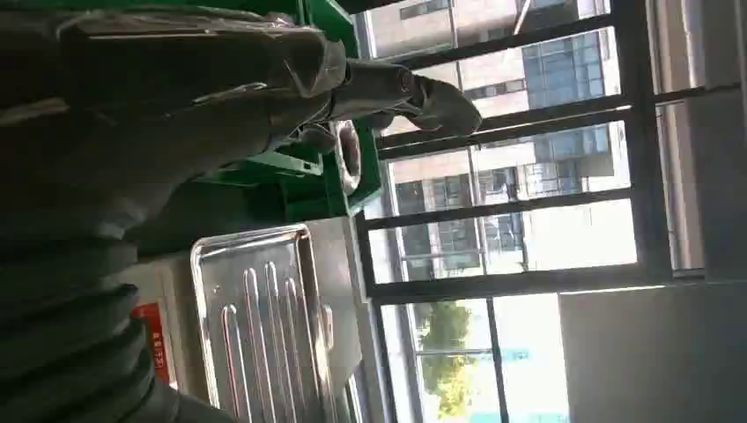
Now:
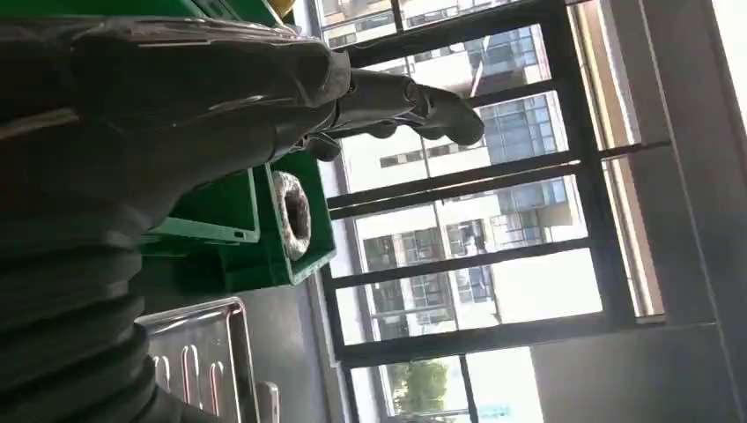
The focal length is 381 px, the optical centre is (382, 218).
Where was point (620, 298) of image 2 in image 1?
[657, 251]
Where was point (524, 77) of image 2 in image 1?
[576, 12]
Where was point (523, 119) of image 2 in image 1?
[570, 59]
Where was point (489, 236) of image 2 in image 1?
[522, 184]
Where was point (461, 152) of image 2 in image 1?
[498, 96]
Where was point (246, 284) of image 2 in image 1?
[304, 215]
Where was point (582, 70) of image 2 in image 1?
[647, 3]
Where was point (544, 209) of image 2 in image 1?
[583, 158]
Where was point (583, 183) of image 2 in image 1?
[632, 130]
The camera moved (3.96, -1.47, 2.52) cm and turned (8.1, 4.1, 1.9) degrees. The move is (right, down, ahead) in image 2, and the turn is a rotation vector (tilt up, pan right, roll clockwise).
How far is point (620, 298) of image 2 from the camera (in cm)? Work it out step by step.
Same point in image 1: (657, 251)
Lens distortion: small
Without the rotation = (657, 251) rotated by (-8.1, -4.1, -1.9) degrees = (624, 295)
Shift in x = 624 - 620 = 4 px, too small to triangulate
Estimated depth ≈ 205.6 cm
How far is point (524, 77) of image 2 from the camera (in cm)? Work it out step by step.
Same point in image 1: (576, 12)
Lens distortion: small
Without the rotation = (576, 12) rotated by (-8.1, -4.1, -1.9) degrees = (527, 77)
Shift in x = 527 - 524 = 3 px, too small to triangulate
Estimated depth ≈ 231.1 cm
